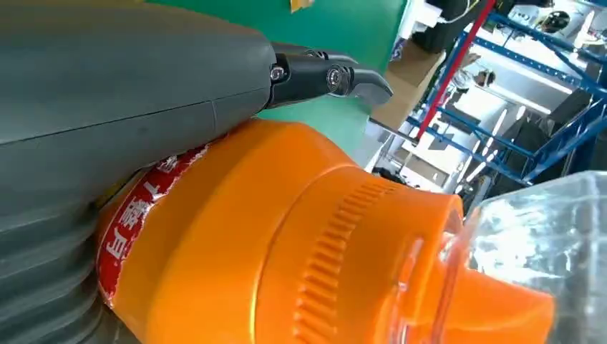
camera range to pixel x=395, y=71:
0.935 m.
